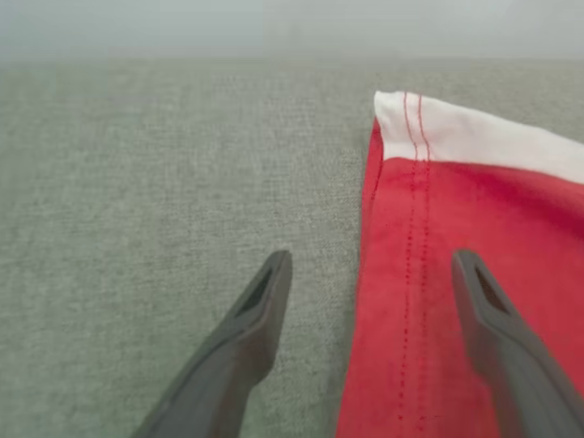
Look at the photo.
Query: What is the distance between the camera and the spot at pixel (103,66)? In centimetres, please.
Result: 20 cm
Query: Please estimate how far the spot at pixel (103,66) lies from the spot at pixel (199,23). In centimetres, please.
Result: 17 cm
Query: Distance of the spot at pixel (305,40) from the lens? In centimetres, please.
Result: 36 cm
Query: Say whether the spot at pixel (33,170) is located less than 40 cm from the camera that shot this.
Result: Yep
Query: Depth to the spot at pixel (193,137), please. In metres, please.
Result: 0.17 m
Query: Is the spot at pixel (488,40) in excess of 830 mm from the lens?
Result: Nope
